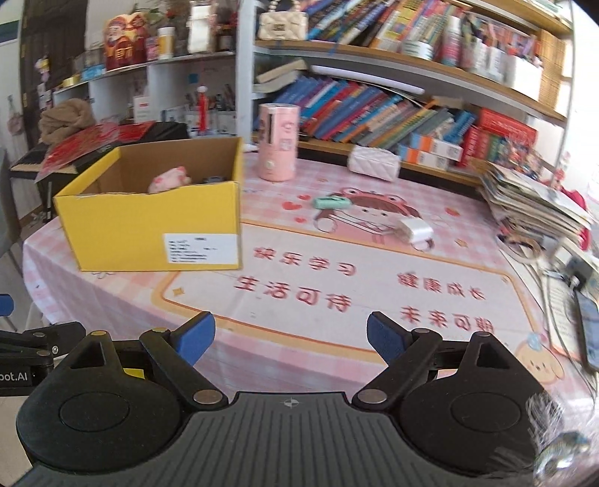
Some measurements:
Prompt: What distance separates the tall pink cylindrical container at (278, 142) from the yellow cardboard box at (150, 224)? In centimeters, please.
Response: 33.8 centimeters

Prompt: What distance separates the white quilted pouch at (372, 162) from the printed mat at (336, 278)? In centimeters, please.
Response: 39.1 centimeters

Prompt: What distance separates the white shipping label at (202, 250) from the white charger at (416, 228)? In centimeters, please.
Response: 31.9 centimeters

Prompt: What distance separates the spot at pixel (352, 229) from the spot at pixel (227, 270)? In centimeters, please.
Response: 21.4 centimeters

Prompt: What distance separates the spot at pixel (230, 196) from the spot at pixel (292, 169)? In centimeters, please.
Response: 33.3 centimeters

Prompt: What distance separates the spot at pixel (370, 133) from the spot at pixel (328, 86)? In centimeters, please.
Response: 18.0 centimeters

